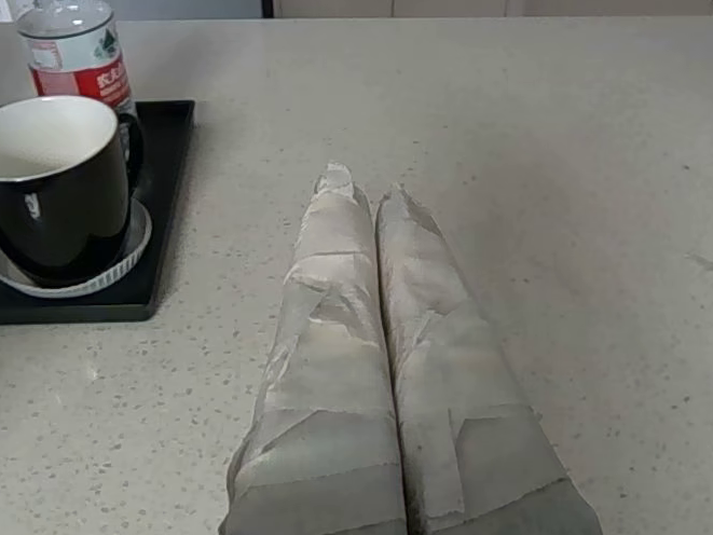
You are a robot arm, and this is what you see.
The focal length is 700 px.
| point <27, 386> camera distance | 36.8 cm. |
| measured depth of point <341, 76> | 61.4 cm. |
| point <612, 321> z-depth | 42.1 cm. |
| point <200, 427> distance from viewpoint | 35.6 cm. |
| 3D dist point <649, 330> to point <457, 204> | 14.9 cm. |
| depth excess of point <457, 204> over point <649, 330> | 7.2 cm. |
